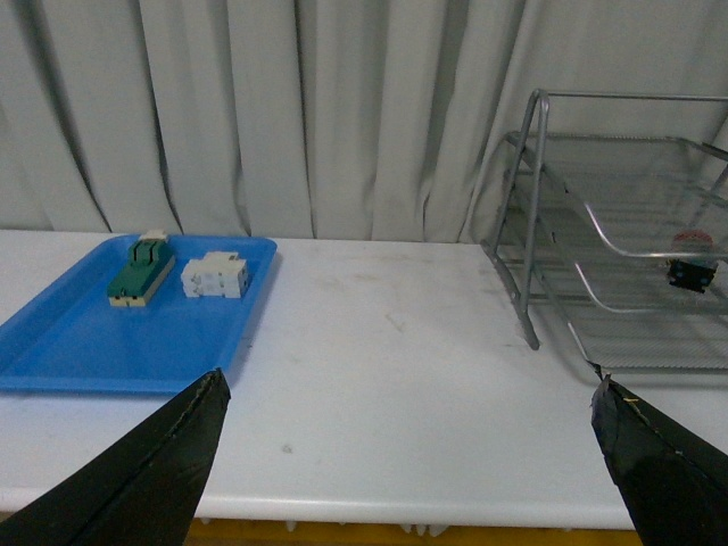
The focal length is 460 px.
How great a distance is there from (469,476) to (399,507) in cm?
6.9

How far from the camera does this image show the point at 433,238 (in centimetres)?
76.8

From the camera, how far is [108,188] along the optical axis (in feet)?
2.346

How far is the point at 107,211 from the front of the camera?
2.422 feet

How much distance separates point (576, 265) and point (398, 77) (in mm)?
344

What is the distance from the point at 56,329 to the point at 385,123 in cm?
50.0

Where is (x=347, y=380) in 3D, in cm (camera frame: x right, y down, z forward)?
(-1.7, 10.7, 48.4)

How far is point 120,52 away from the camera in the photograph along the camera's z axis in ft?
1.983

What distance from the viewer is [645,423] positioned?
0.271ft

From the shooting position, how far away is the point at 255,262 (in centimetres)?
69.4

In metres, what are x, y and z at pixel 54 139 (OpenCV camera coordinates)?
(-0.458, -0.208, 0.665)

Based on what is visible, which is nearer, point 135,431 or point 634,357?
point 135,431

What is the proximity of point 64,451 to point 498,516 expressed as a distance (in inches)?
14.78

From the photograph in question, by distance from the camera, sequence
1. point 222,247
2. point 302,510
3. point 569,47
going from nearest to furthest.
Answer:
1. point 302,510
2. point 569,47
3. point 222,247

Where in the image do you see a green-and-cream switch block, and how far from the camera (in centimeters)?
[140,270], 61.1 centimeters

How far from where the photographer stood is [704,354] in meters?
0.540

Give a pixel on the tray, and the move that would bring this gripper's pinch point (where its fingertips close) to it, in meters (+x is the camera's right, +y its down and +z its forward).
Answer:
[68,342], offset (-0.350, 0.052, 0.419)

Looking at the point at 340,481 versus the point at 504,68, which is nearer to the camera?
the point at 340,481

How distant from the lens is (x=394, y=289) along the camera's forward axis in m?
0.645
